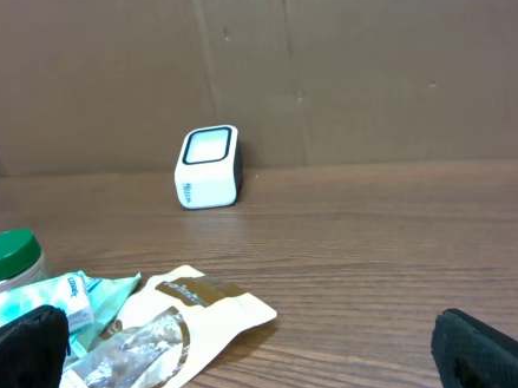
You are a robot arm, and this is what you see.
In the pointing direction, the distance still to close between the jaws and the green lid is twenty-four centimetres.
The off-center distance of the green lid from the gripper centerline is twenty-four centimetres left.
